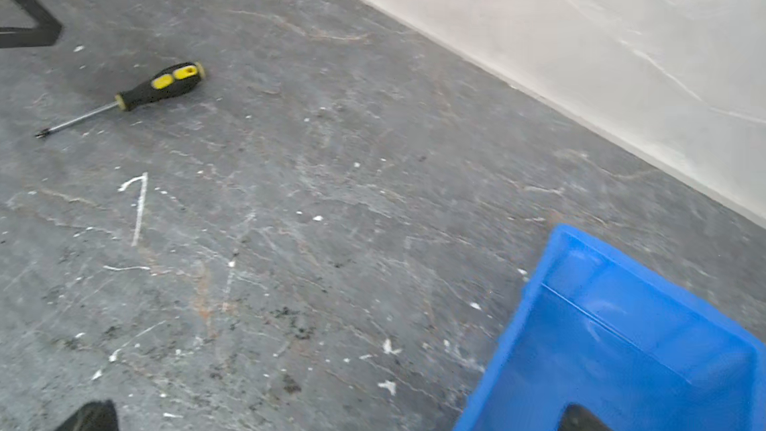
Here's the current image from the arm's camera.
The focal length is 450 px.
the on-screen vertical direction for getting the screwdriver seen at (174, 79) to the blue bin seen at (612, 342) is down
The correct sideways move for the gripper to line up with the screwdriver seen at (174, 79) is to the left.
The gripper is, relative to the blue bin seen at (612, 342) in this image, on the left.
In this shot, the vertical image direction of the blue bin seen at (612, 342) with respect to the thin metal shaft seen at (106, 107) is down.
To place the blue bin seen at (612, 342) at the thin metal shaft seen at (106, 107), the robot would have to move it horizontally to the left in the image.
